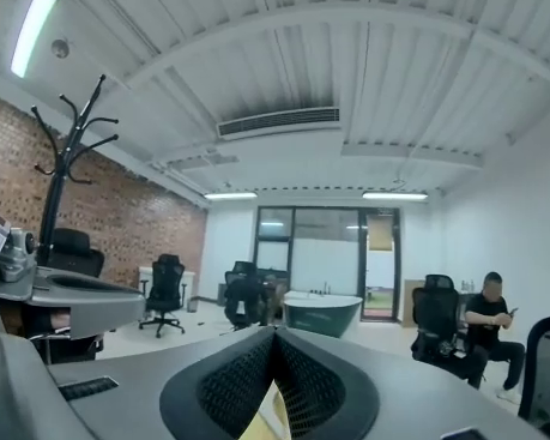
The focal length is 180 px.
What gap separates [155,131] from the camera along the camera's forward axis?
3.473 meters

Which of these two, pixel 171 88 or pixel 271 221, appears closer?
pixel 171 88

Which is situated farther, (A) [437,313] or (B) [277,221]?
(B) [277,221]

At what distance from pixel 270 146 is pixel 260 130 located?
0.473 metres

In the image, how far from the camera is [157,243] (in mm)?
4789

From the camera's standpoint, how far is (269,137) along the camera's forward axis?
3.038 metres

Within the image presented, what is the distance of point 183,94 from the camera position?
260.1 centimetres

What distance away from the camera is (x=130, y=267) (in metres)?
3.863

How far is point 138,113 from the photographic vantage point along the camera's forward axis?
2897mm

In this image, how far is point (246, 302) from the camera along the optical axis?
3.124 metres

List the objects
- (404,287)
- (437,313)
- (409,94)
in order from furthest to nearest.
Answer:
(404,287), (409,94), (437,313)

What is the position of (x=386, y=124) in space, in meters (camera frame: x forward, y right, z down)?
(2.875, 2.040, -1.791)

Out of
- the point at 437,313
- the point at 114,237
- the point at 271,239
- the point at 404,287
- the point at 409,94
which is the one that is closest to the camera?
the point at 437,313

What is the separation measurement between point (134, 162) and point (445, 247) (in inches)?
350.27

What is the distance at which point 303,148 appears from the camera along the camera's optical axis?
3258 millimetres

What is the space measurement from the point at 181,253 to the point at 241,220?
8.021 feet

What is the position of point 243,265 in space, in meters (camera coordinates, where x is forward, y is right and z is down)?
(3.253, -0.574, 0.833)

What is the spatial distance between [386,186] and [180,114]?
18.846 ft

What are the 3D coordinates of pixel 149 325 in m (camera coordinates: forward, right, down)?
(3.212, -2.818, 2.315)

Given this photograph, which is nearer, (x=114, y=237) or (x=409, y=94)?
(x=409, y=94)

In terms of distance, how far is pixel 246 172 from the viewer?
528.0 centimetres

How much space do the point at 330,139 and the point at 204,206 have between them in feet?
17.828

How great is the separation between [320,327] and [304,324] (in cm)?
36.9
